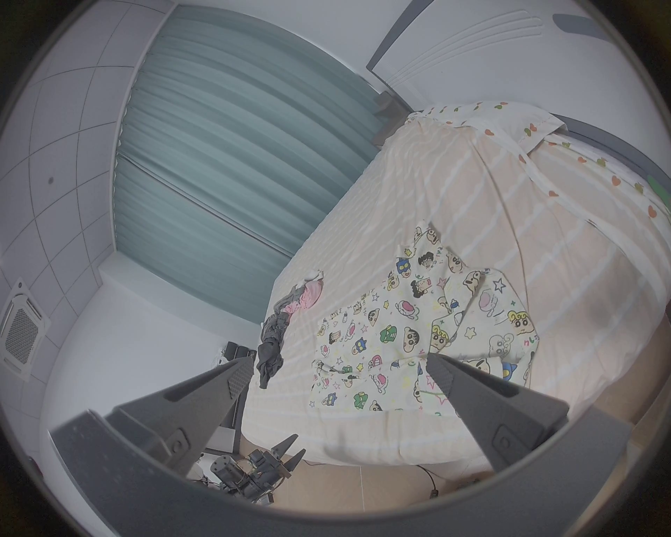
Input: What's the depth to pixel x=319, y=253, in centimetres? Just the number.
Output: 114.4
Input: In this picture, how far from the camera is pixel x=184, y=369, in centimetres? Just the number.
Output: 175.4
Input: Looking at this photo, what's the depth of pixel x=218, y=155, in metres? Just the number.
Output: 1.264
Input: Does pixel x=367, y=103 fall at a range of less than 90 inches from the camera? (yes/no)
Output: yes
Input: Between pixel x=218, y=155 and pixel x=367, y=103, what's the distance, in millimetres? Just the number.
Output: 1339
